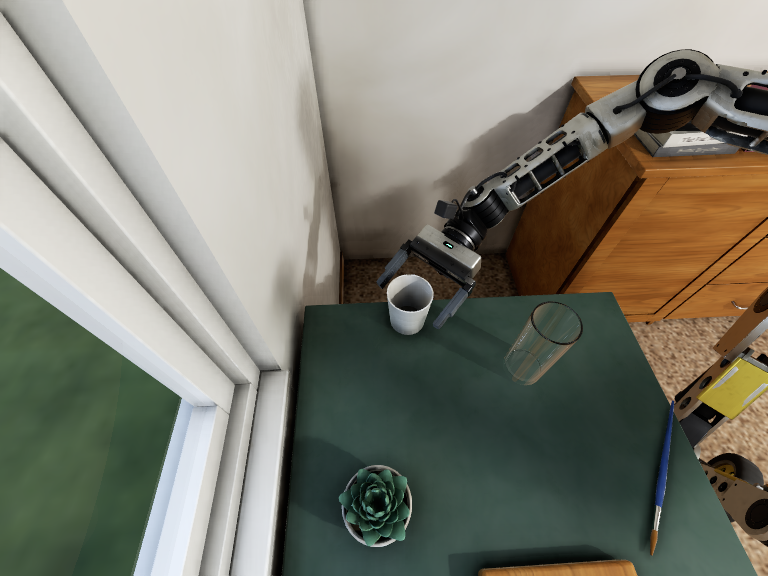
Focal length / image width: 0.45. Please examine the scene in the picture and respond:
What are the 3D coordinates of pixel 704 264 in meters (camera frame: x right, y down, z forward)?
(1.021, -0.075, 1.142)

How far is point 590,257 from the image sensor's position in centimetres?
107.1

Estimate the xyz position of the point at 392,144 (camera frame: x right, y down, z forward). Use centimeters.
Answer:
(2.9, -48.7, 121.7)

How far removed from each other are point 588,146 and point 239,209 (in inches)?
19.73

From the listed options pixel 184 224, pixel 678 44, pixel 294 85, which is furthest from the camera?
pixel 678 44

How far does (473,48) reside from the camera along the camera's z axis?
0.991m

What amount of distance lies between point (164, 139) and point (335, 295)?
1104 millimetres

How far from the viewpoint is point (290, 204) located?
645mm

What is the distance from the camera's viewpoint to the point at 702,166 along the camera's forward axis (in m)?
0.814

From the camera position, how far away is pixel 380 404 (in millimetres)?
552

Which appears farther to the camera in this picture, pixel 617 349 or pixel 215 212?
pixel 617 349

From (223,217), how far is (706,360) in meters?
1.796

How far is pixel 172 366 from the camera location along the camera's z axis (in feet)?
1.108

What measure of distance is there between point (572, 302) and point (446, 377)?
28.5 cm

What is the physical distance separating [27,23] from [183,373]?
28.1 cm

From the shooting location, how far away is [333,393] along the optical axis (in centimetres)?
56.2

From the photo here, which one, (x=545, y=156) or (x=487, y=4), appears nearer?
(x=545, y=156)

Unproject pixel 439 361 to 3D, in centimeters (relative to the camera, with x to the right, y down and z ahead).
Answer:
(9.2, 12.2, 59.3)

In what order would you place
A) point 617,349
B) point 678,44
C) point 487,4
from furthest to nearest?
point 678,44 → point 487,4 → point 617,349

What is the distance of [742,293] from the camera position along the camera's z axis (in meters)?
1.290

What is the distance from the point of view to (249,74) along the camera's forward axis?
445 mm

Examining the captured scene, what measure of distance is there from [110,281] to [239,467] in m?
0.283
